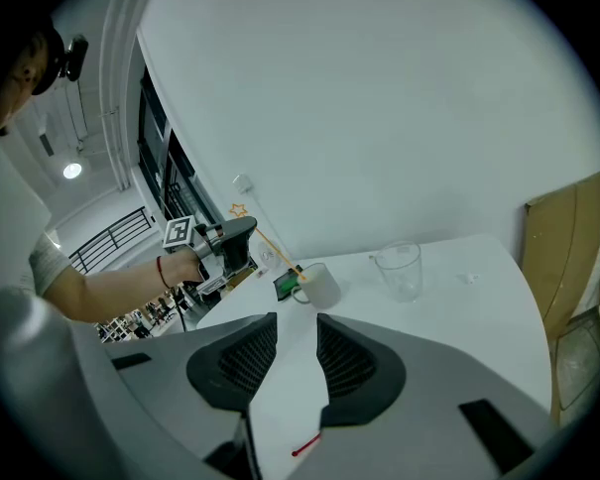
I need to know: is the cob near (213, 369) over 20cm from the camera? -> Not in view
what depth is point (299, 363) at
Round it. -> 25cm
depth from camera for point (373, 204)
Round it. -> 50cm
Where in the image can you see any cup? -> (320, 284)
